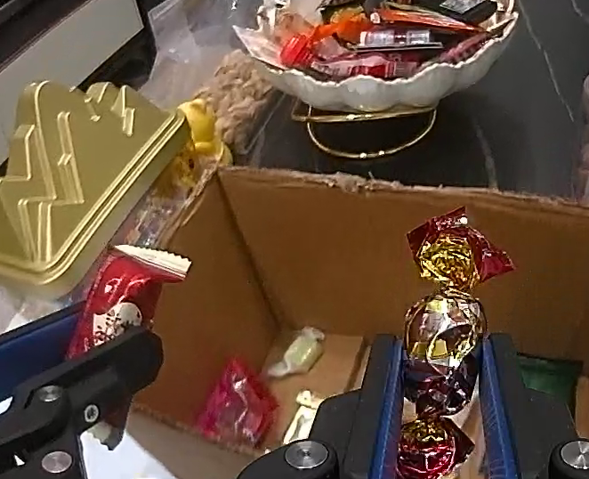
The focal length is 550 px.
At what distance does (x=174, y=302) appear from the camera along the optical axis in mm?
287

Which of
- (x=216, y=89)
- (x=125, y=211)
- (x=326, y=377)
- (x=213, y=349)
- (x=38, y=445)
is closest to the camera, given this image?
(x=38, y=445)

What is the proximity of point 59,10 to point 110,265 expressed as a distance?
1578 mm

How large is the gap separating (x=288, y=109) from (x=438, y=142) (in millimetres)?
193

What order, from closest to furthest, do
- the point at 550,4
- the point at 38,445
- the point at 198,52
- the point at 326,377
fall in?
the point at 38,445 < the point at 326,377 < the point at 198,52 < the point at 550,4

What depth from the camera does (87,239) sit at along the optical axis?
0.380 meters

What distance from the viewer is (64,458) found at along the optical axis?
100mm

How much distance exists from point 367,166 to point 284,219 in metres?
0.237

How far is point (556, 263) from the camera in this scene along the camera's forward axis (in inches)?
9.80

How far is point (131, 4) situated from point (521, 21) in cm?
133.6

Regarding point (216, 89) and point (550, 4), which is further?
point (550, 4)

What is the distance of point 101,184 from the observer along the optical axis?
15.95 inches

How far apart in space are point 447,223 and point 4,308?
1.274 meters

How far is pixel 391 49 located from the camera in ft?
1.507

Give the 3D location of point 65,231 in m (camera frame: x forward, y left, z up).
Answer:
(0.375, 0.168, 0.004)

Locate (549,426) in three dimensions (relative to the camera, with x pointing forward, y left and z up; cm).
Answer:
(8.2, -4.1, -3.3)

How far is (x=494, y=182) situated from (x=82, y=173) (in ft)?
1.151

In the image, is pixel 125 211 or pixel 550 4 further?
pixel 550 4

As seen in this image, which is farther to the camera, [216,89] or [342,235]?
[216,89]

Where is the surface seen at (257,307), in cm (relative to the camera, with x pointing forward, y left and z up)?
(36.6, 2.6, -4.5)

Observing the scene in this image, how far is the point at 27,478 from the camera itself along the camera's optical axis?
0.091 meters

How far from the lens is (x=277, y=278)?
355mm

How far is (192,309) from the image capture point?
30.3 cm
